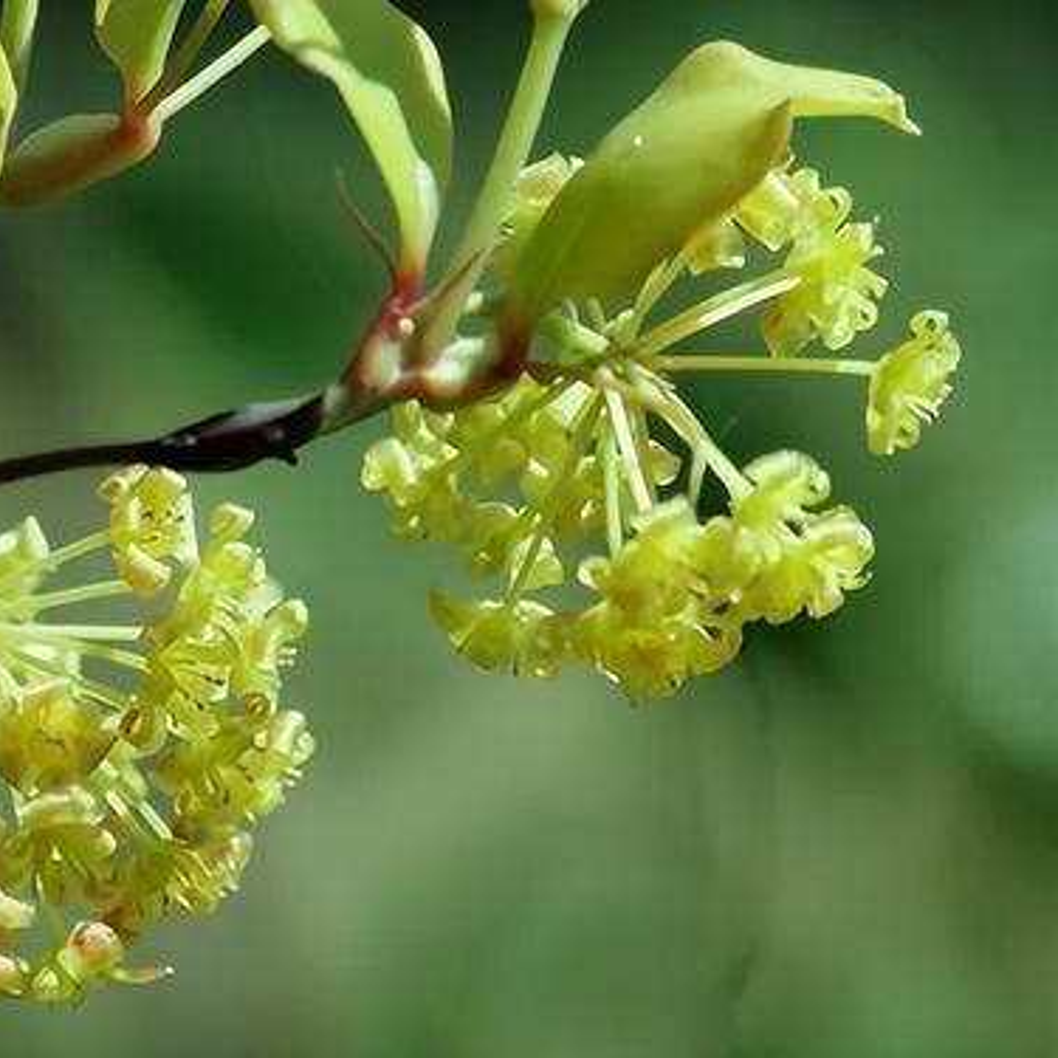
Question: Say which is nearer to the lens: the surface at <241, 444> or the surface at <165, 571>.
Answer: The surface at <241, 444>.

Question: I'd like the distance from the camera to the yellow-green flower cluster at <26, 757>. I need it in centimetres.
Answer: 21.0 cm from the camera.

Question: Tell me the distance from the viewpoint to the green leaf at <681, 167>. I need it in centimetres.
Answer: I'd say 19.8 cm.

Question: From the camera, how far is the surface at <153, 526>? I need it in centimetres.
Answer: Close to 21.6 cm.

